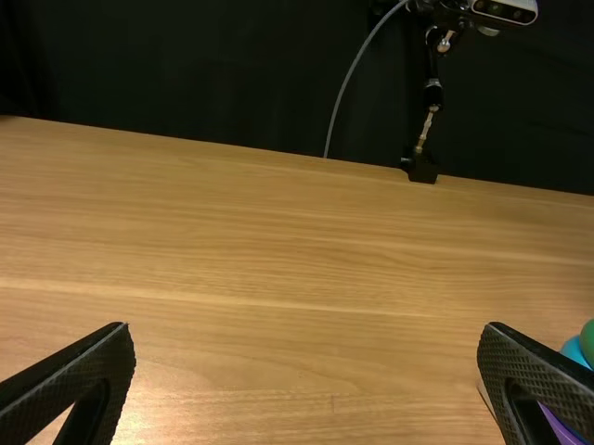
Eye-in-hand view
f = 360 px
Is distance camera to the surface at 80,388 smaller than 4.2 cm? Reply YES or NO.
NO.

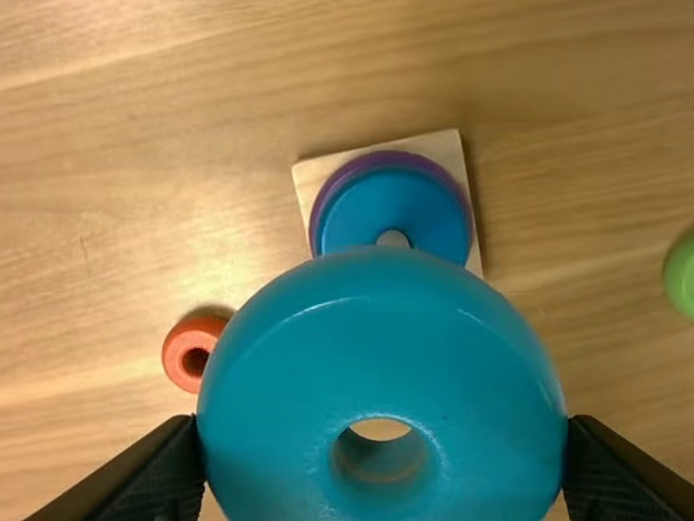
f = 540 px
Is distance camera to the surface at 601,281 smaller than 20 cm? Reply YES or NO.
NO.

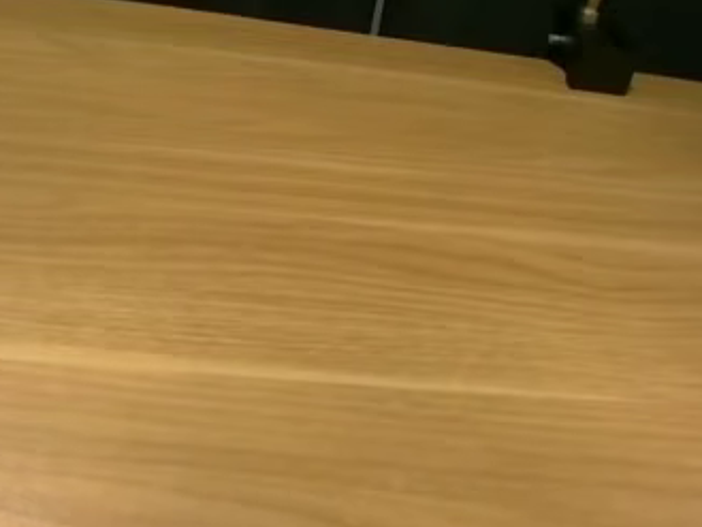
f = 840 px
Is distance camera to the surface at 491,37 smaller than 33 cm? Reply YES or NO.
NO.

